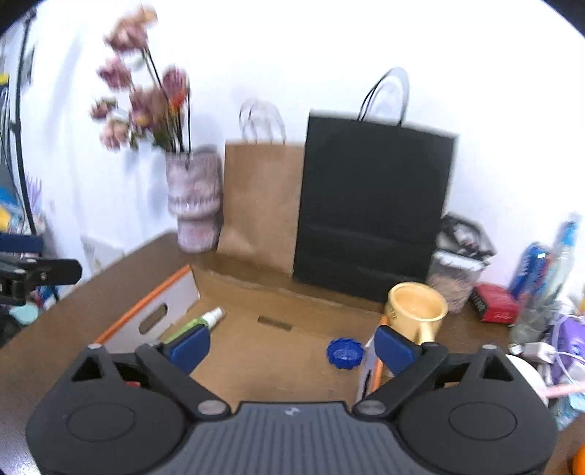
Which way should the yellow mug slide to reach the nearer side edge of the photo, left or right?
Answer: right
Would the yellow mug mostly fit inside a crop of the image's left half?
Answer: no
